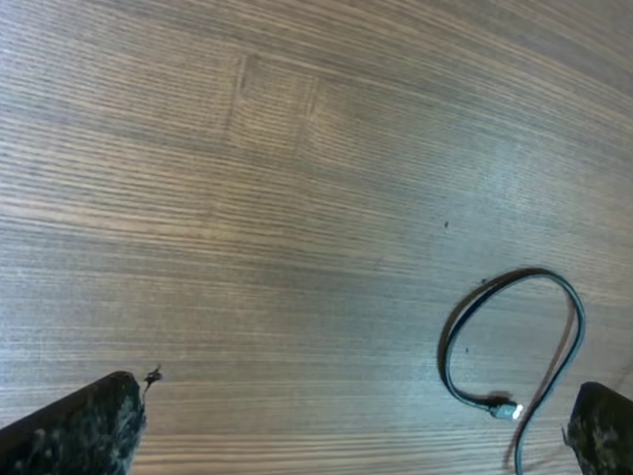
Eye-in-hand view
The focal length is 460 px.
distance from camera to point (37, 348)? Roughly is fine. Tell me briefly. The depth is 0.24 m.
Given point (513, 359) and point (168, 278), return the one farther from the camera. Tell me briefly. It's point (513, 359).
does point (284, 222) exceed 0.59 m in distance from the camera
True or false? false
